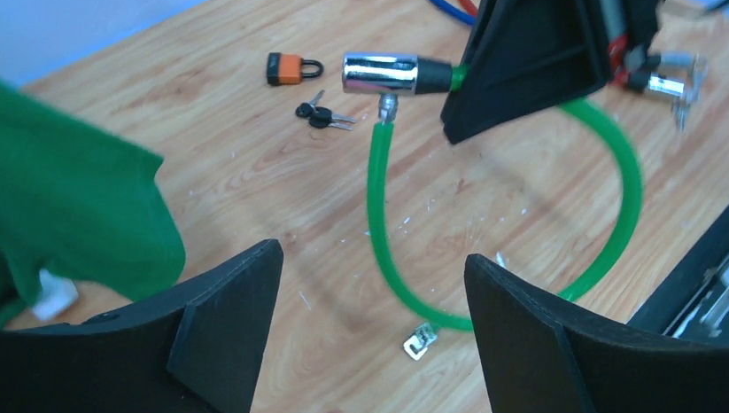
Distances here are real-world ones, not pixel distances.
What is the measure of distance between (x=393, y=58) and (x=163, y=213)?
19.8 centimetres

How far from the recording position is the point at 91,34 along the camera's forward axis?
53.7 centimetres

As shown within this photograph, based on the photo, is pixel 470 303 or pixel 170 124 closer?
pixel 470 303

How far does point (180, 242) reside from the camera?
0.280 meters

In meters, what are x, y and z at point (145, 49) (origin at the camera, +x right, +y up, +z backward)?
(-0.316, 0.227, -0.551)

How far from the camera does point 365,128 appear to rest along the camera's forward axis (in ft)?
1.536

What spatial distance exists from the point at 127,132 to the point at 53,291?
0.695ft

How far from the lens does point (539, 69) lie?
0.193 meters

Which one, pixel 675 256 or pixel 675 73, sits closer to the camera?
pixel 675 256

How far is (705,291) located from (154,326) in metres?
0.472

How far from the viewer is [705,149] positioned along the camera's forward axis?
43.9 centimetres

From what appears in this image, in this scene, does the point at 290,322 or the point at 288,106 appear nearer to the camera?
the point at 290,322

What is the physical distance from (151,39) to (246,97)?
0.200 metres

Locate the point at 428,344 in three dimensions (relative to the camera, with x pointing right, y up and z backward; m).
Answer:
(0.057, -0.123, -0.340)

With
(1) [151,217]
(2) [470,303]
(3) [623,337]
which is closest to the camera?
(3) [623,337]

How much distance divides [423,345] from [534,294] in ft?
0.864

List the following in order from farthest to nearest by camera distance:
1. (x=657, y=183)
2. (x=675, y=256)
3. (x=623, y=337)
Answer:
(x=657, y=183) > (x=675, y=256) > (x=623, y=337)

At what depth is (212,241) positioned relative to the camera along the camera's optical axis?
400 millimetres

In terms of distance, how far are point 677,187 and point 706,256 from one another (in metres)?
0.080

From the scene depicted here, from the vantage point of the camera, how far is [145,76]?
0.522m

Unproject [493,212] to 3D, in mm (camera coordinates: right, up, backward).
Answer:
(138, -6, -407)

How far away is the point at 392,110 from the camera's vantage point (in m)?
0.212

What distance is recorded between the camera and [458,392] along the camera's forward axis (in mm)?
324
